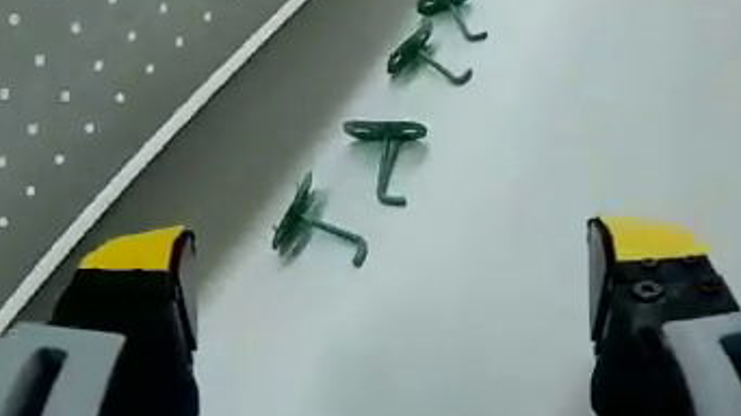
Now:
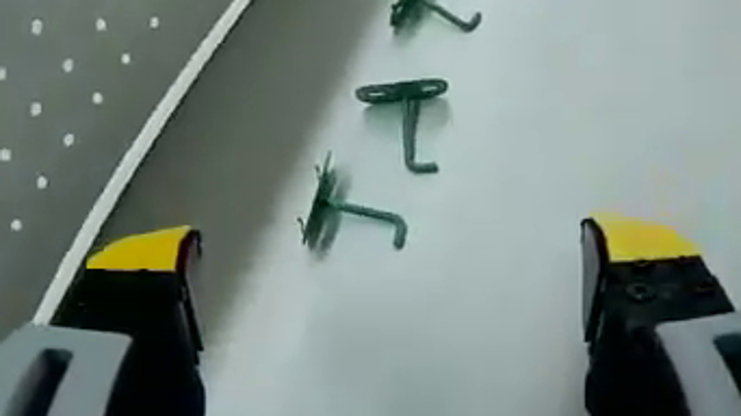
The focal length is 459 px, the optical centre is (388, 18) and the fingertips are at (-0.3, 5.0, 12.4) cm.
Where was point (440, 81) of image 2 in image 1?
[421, 126]
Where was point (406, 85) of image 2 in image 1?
[390, 125]
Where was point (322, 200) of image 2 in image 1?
[297, 215]
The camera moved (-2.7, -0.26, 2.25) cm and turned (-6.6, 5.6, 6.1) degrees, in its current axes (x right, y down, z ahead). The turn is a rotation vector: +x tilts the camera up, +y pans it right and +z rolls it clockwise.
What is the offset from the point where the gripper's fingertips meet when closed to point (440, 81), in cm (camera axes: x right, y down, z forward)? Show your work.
Match in image 1: (421, 126)
Lens distortion: small
Without the rotation = (421, 126) rotated by (6.6, -5.6, -6.1) degrees = (384, 70)
Shift in x = 384 - 440 = -56 px
Pixels from centre = 384 - 388 = -4 px
Depth = (focal length * move right - pixels from centre * move ahead) / shift = (459 * (-2.7) - (-4) * 2.25) / (-56) = (-1239.3 - (-9)) / (-56) = -1230.3 / (-56) = 22.0 cm
Right of the camera = (x - centre x) * depth / focal length = (440 - 388) * 22.0 / 459 = 2.5 cm
Down from the camera = (y - centre y) * depth / focal length = (81 - 18) * 22.0 / 459 = 3.0 cm
From the fingertips = (right, down, depth) - fingertips = (2.5, 3.0, 22.0) - (-0.3, 5.0, 12.4) = (2.8, -2.0, 9.6) cm
Between the fingers? no
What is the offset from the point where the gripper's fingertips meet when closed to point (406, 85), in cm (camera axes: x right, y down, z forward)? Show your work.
Match in image 1: (390, 125)
Lens distortion: small
Without the rotation = (390, 125) rotated by (6.6, -5.6, -6.1) degrees = (354, 72)
Shift in x = 354 - 406 = -52 px
Pixels from centre = 354 - 388 = -34 px
Depth = (focal length * move right - pixels from centre * move ahead) / shift = (459 * (-2.7) - (-34) * 2.25) / (-52) = (-1239.3 - (-76.5)) / (-52) = -1162.8 / (-52) = 22.4 cm
Right of the camera = (x - centre x) * depth / focal length = (406 - 388) * 22.4 / 459 = 0.9 cm
Down from the camera = (y - centre y) * depth / focal length = (85 - 18) * 22.4 / 459 = 3.3 cm
From the fingertips = (right, down, depth) - fingertips = (0.9, 3.3, 22.4) - (-0.3, 5.0, 12.4) = (1.2, -1.7, 10.0) cm
Between the fingers? no
